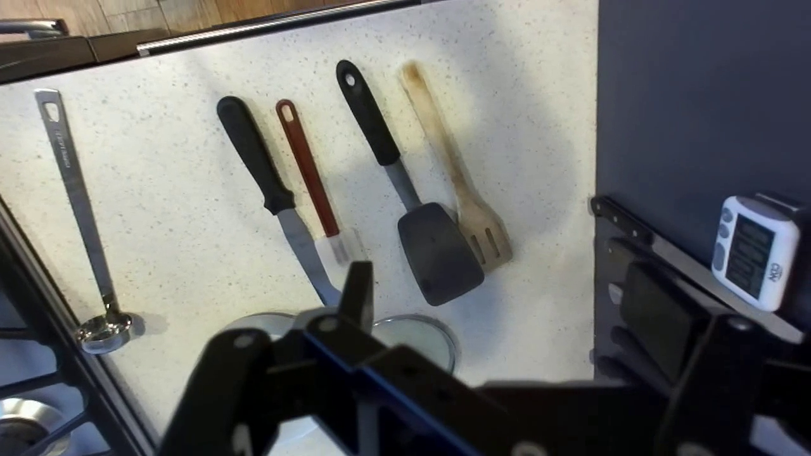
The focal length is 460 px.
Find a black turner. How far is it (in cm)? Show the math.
Pixel: (446, 268)
Endpoints: (336, 68), (460, 295)
Span in pixels = sqrt((460 - 336)^2 + (295 - 68)^2) = 259 px
True span: about 29.0 cm
Distance = focal length * true span / span in pixels = 460 * 29.0 / 259 = 51.5 cm
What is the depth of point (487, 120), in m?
0.537
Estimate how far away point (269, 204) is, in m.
0.511
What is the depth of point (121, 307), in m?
0.545
